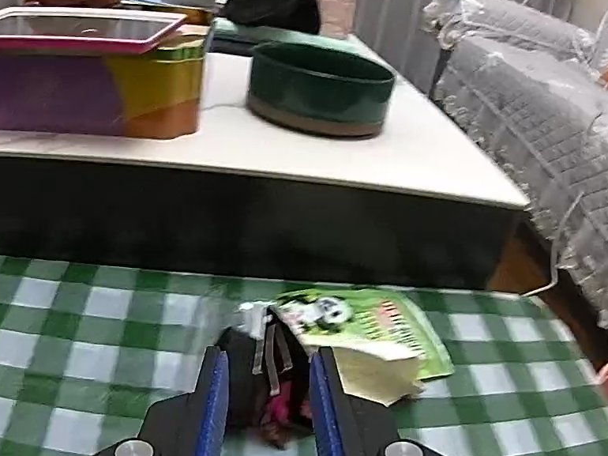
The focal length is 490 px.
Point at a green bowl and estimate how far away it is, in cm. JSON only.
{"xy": [330, 93], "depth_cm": 40.6}
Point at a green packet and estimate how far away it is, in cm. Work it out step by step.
Pixel: (365, 314)
Opposite edges: (281, 294), (446, 348)
Apparent span = sqrt((446 - 281)**2 + (348 - 294)**2) = 174 px
True span ~ 13.8 cm
Distance = focal length * true span / apparent span = 490 * 13.8 / 174 = 38.9 cm
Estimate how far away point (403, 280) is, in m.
0.42
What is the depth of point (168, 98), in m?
0.36
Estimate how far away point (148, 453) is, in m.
0.08
